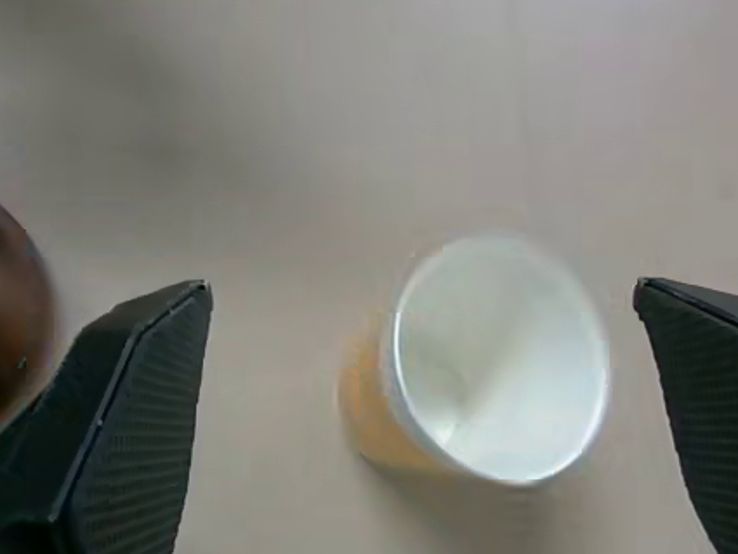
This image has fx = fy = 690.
Prompt: Which object lies further away from the lens, the point at (511, 72) or the point at (9, 381)?
Response: the point at (511, 72)

Prompt: Which object lies further away from the lens, the point at (108, 421) or the point at (513, 367)?
Response: the point at (513, 367)

Prompt: Which object lies further away from the lens, the point at (554, 431) or the point at (469, 537)?
Response: the point at (469, 537)

Prompt: Is the point at (542, 448) more distant from the camera than 500 mm? (Y/N)
Response: N

